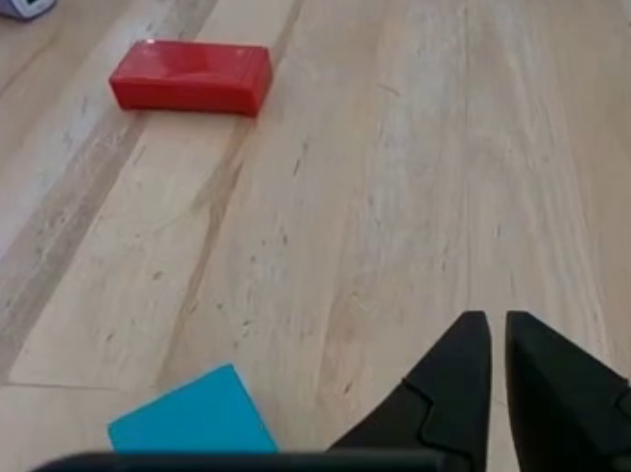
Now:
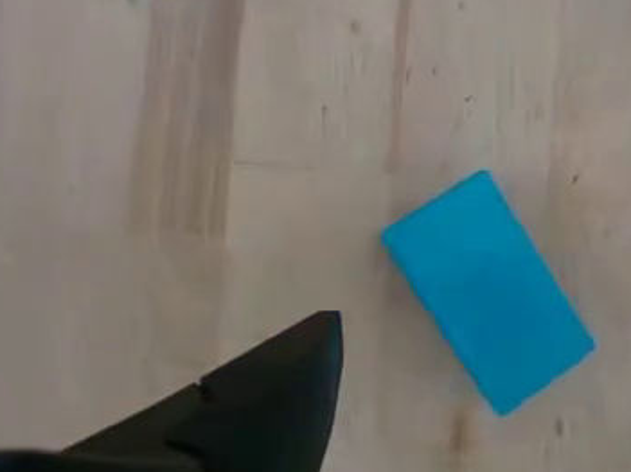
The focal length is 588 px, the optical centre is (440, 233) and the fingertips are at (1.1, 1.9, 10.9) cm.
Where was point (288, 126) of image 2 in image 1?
[70, 352]
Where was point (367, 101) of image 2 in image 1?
[151, 329]
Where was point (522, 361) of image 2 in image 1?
out of view
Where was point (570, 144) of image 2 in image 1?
[342, 358]
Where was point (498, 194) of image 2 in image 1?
[240, 383]
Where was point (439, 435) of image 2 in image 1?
out of view
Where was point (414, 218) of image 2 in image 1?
[149, 407]
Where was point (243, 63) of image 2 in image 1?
[50, 306]
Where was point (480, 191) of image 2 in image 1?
[223, 381]
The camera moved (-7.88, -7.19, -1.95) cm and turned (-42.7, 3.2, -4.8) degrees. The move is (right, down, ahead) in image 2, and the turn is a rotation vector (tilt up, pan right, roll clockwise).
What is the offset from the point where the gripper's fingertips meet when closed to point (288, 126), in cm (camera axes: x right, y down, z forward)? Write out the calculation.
Match in image 1: (70, 352)
Lens distortion: small
With the camera's turn undone = (70, 352) rotated by (42.7, -3.2, 4.8) degrees = (-38, -173)
Shift in x = -38 - 288 = -326 px
Pixels from centre = -38 - 440 = -478 px
Depth = (focal length × move right - pixels from centre × move ahead) / shift = (588 × (-7.88) - (-478) × (-1.95)) / (-326) = (-4633.44 - 932.1) / (-326) = -5565.54 / (-326) = 17.1 cm
Right of the camera = (x - centre x) × depth / focal length = (288 - 440) × 17.1 / 588 = -4.4 cm
Down from the camera = (y - centre y) × depth / focal length = (126 - 233) × 17.1 / 588 = -3.1 cm
Offset = (right, down, depth) - fingertips = (-4.4, -3.1, 17.1) - (1.1, 1.9, 10.9) = (-5.5, -5.0, 6.2) cm
Between the fingers? no
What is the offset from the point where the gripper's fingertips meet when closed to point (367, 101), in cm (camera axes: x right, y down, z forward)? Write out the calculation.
Match in image 1: (151, 329)
Lens distortion: small
With the camera's turn undone = (151, 329) rotated by (42.7, -3.2, 4.8) degrees = (56, -196)
Shift in x = 56 - 367 = -311 px
Pixels from centre = 56 - 440 = -384 px
Depth = (focal length × move right - pixels from centre × move ahead) / shift = (588 × (-7.88) - (-384) × (-1.95)) / (-311) = (-4633.44 - 748.8) / (-311) = -5382.24 / (-311) = 17.3 cm
Right of the camera = (x - centre x) × depth / focal length = (367 - 440) × 17.3 / 588 = -2.1 cm
Down from the camera = (y - centre y) × depth / focal length = (101 - 233) × 17.3 / 588 = -3.9 cm
Offset = (right, down, depth) - fingertips = (-2.1, -3.9, 17.3) - (1.1, 1.9, 10.9) = (-3.2, -5.8, 6.4) cm
Between the fingers? no
